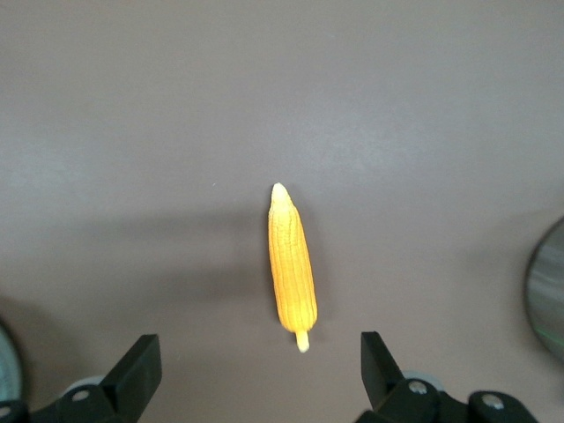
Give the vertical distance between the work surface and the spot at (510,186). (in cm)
0.0
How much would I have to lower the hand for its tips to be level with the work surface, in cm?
27.9
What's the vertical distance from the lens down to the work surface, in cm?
43.5
